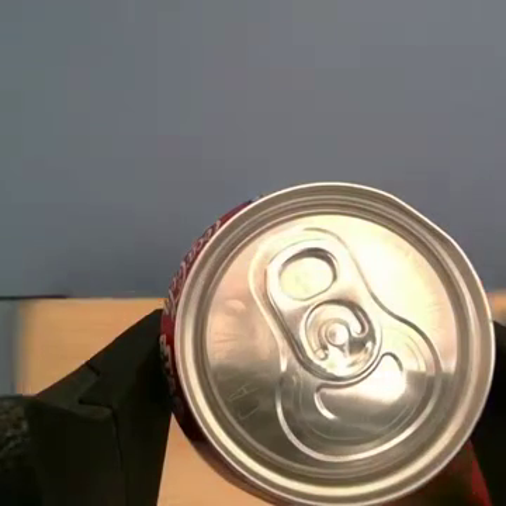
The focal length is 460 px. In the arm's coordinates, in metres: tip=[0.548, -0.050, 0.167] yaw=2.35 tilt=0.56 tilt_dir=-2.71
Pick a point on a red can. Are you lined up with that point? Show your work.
Red can: pixel (333, 345)
Spot straight below the gripper: (319, 333)
Error right in the image ≈ -0.008 m (as if seen from straight overhead; perspective puts the point's pixel right of the landing spot)
Error up in the image ≈ -0.001 m
Image right, in the arm's axes = (cos(yaw), sin(yaw)) = (cos(2.35), sin(2.35)) = (-0.703, 0.711)
Image up, in the arm's axes = (-sin(yaw), cos(yaw)) = (-0.711, -0.703)
Move = error right × image right + error up × image up = -0.008 × (-0.703, 0.711) + (-0.001) × (-0.711, -0.703) = (0.006, -0.005) m
Target = tip + move = (0.548, -0.050) + (0.006, -0.005) = (0.554, -0.055) m
Distance to move = √(0.006² + (-0.005)²) = 0.008 m
Lined up (within 0.02 m)? 0.008 < 0.02, so yes
